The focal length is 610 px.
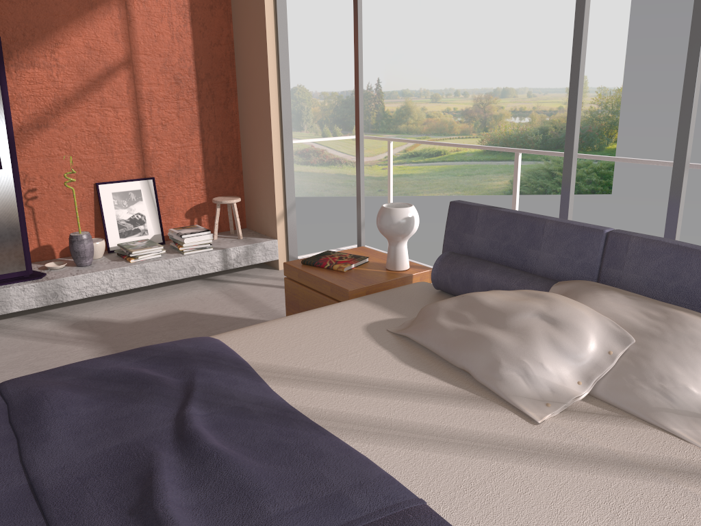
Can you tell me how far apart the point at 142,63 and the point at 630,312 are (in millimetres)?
4133

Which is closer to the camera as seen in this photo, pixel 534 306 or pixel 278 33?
pixel 534 306

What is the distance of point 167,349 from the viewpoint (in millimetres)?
2208

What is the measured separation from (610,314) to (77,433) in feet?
5.50

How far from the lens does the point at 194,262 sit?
4.74 metres

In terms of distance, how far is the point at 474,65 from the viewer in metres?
20.6

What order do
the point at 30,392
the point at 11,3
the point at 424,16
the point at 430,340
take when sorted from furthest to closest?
the point at 424,16
the point at 11,3
the point at 430,340
the point at 30,392

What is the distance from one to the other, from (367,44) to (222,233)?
666 inches

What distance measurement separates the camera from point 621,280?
2.26 metres

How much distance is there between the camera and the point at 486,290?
100 inches

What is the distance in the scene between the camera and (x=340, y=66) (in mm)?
20887

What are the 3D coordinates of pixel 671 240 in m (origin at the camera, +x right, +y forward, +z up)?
(1.14, 2.15, 0.08)

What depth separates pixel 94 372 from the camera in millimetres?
2035

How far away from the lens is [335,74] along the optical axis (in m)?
21.0

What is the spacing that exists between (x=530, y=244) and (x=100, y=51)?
3.63 meters

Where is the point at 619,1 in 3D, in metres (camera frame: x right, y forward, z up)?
(8.75, 19.78, 8.53)

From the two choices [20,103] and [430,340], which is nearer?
[430,340]

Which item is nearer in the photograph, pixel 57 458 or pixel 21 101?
pixel 57 458

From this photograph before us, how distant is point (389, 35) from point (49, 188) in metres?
17.8

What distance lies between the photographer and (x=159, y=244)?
469 centimetres

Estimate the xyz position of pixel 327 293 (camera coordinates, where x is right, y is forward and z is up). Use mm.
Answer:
(-116, 3070, -154)

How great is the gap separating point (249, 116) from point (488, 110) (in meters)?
17.3

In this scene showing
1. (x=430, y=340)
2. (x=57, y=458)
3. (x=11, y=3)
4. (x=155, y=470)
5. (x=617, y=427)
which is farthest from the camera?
(x=11, y=3)
